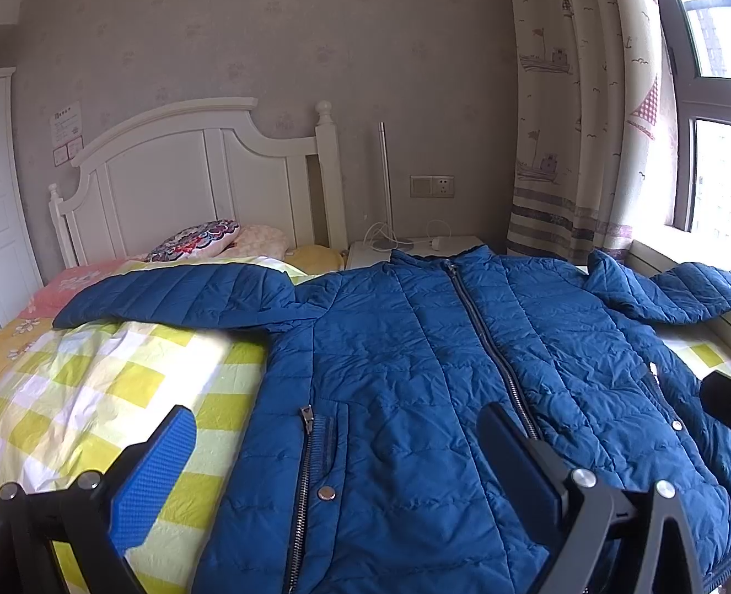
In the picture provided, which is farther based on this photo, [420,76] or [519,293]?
[420,76]

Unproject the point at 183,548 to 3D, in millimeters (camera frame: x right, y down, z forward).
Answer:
(-133, 189, 175)

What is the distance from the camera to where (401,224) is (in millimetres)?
1312

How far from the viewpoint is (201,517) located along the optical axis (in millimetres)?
204

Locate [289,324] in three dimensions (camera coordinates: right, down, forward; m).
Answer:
(-0.097, 0.035, 0.426)

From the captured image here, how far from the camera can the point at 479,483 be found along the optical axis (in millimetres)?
207

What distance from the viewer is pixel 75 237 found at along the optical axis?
125.6cm

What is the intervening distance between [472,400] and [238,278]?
0.378 meters

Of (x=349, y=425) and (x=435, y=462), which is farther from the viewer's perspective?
(x=349, y=425)

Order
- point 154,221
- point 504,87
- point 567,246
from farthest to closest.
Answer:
point 154,221 → point 504,87 → point 567,246

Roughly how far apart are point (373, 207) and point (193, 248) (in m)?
0.680

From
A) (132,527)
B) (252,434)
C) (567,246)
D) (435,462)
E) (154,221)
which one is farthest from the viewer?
(154,221)

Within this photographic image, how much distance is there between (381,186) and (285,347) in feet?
3.282

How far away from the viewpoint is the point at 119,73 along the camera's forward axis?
0.973m

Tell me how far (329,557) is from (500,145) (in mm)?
1373

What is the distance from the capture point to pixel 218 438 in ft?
0.934

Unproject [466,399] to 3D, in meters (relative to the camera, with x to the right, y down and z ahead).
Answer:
(0.094, 0.093, 0.294)

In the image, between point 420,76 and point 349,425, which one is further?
point 420,76

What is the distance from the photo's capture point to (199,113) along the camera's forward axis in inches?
42.09

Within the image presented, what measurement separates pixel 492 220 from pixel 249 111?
104.6 centimetres

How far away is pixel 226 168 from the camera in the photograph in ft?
3.861

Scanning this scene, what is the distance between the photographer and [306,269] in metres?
1.089

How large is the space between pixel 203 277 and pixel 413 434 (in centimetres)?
41.0
